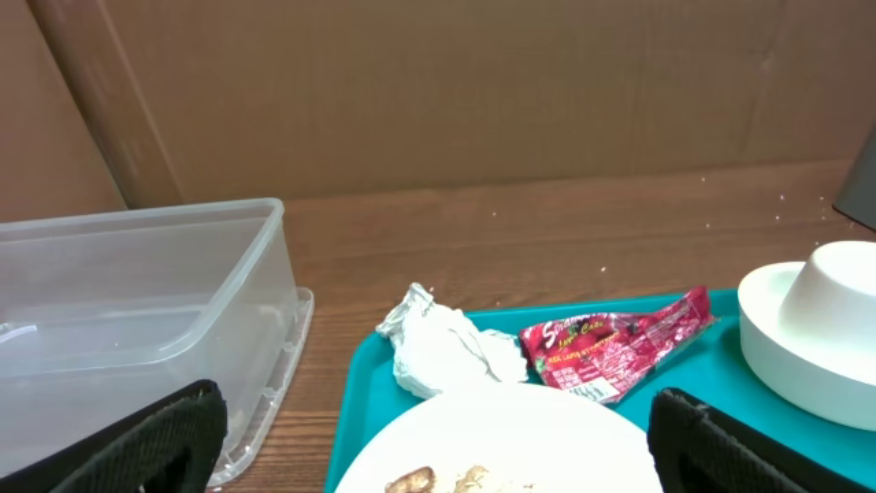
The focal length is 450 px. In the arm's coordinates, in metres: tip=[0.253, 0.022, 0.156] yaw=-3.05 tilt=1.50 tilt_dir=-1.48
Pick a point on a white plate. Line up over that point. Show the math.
White plate: pixel (524, 430)
Going straight down, the gripper lands: below the image
Error right in the image ≈ 0.039 m
Error up in the image ≈ 0.104 m
Image right, in the arm's axes = (cos(yaw), sin(yaw)) = (cos(-3.05), sin(-3.05)) = (-0.996, -0.091)
Image up, in the arm's axes = (-sin(yaw), cos(yaw)) = (0.091, -0.996)
Move = error right · image right + error up · image up = 0.039 · (-0.996, -0.091) + 0.104 · (0.091, -0.996) = (-0.029, -0.107) m
Target = tip + move = (0.253, 0.022) + (-0.029, -0.107) = (0.224, -0.085) m
Length of the move = √((-0.029)² + (-0.107)²) = 0.111 m
Lined up to begin with (within 0.02 m)? 0.111 ≥ 0.02, so no
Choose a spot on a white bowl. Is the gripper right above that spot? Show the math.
White bowl: pixel (808, 301)
Going straight down, the gripper lands: below the image
Error right in the image ≈ 0.207 m
Error up in the image ≈ 0.139 m
Image right, in the arm's axes = (cos(yaw), sin(yaw)) = (cos(-3.05), sin(-3.05)) = (-0.996, -0.091)
Image up, in the arm's axes = (-sin(yaw), cos(yaw)) = (0.091, -0.996)
Move = error right · image right + error up · image up = 0.207 · (-0.996, -0.091) + 0.139 · (0.091, -0.996) = (-0.194, -0.157) m
Target = tip + move = (0.253, 0.022) + (-0.194, -0.157) = (0.059, -0.135) m
Length of the move = √((-0.194)² + (-0.157)²) = 0.250 m
Lined up (within 0.02 m)? 0.250 ≥ 0.02, so no
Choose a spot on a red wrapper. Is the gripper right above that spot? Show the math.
Red wrapper: pixel (594, 354)
Going straight down, the gripper lands: below the image
Error right in the image ≈ 0.095 m
Error up in the image ≈ 0.161 m
Image right, in the arm's axes = (cos(yaw), sin(yaw)) = (cos(-3.05), sin(-3.05)) = (-0.996, -0.091)
Image up, in the arm's axes = (-sin(yaw), cos(yaw)) = (0.091, -0.996)
Move = error right · image right + error up · image up = 0.095 · (-0.996, -0.091) + 0.161 · (0.091, -0.996) = (-0.080, -0.169) m
Target = tip + move = (0.253, 0.022) + (-0.080, -0.169) = (0.173, -0.147) m
Length of the move = √((-0.080)² + (-0.169)²) = 0.187 m
Lined up (within 0.02 m)? 0.187 ≥ 0.02, so no
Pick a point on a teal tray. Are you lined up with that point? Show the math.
Teal tray: pixel (706, 370)
Going straight down, the gripper lands: below the image
Error right in the image ≈ 0.170 m
Error up in the image ≈ 0.152 m
Image right, in the arm's axes = (cos(yaw), sin(yaw)) = (cos(-3.05), sin(-3.05)) = (-0.996, -0.091)
Image up, in the arm's axes = (-sin(yaw), cos(yaw)) = (0.091, -0.996)
Move = error right · image right + error up · image up = 0.170 · (-0.996, -0.091) + 0.152 · (0.091, -0.996) = (-0.155, -0.167) m
Target = tip + move = (0.253, 0.022) + (-0.155, -0.167) = (0.098, -0.145) m
Length of the move = √((-0.155)² + (-0.167)²) = 0.228 m
Lined up (within 0.02 m)? 0.228 ≥ 0.02, so no
